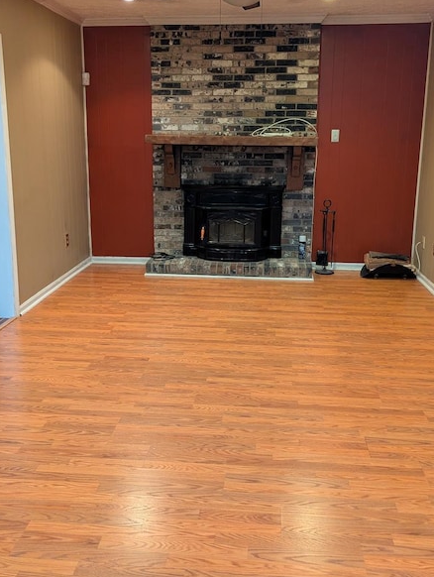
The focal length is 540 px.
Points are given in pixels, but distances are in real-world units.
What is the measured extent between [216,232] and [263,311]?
1.53 meters

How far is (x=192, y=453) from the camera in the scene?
2444mm

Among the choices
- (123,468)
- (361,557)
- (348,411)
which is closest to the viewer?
(361,557)

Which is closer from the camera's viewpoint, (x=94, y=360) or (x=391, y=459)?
(x=391, y=459)

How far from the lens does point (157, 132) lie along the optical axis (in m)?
5.56

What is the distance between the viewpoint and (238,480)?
7.44ft

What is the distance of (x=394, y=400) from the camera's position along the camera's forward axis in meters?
2.96

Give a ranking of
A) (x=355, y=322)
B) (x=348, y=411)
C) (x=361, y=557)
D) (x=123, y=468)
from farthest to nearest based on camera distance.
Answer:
(x=355, y=322) > (x=348, y=411) > (x=123, y=468) > (x=361, y=557)

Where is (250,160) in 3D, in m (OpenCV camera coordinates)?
(0.34, -1.34, 5.53)

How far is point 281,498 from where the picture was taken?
216cm

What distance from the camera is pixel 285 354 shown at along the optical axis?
139 inches

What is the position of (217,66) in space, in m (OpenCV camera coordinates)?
(0.00, -2.25, 5.36)

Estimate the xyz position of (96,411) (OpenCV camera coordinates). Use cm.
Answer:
(-62, 63, 280)

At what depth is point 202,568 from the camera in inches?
71.5

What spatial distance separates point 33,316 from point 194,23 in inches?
129

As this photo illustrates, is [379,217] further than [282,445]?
Yes

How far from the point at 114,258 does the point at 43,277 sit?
53.2 inches

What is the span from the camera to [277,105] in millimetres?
5416

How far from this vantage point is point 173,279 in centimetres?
537

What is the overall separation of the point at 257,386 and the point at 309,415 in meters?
0.41

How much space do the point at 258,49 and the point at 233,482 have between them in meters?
4.42

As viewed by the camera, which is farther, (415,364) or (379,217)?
(379,217)

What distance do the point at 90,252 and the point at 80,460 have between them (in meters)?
3.84
